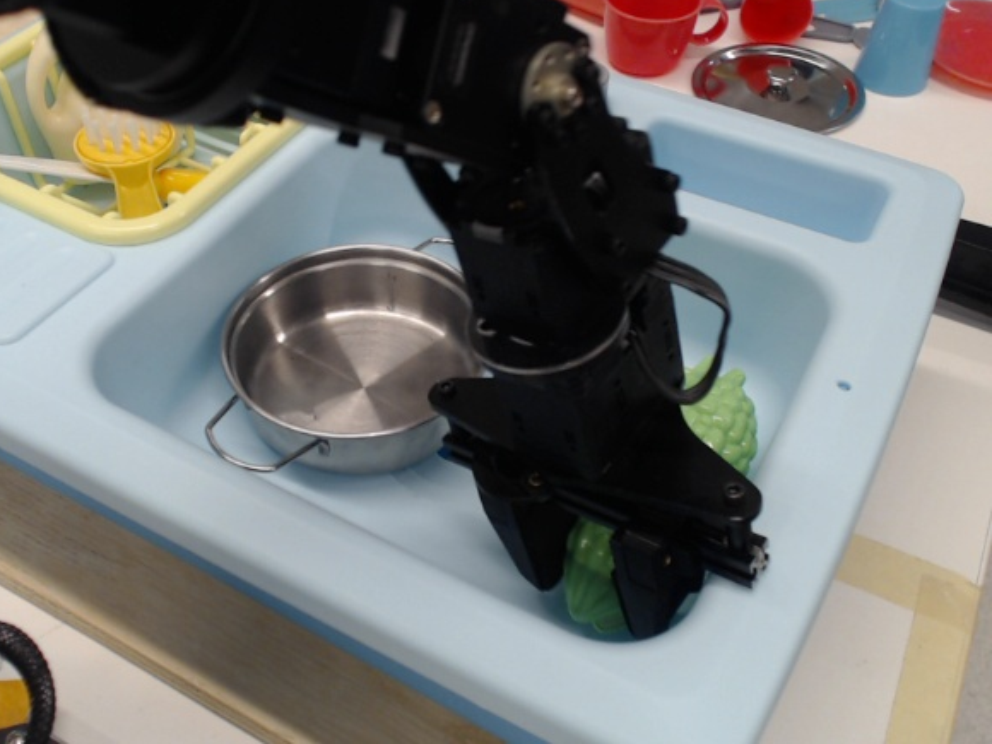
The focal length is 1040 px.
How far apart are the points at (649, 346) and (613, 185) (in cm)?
6.1
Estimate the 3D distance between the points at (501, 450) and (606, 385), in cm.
5.4
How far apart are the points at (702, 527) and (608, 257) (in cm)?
8.8
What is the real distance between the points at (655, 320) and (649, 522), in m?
0.053
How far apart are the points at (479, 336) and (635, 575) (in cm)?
8.2
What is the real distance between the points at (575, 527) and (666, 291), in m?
0.100
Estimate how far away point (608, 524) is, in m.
0.291
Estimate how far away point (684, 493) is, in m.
0.260
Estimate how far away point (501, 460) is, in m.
0.303
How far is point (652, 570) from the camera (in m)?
0.273
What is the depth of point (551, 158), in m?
0.201
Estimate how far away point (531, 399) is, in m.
0.262
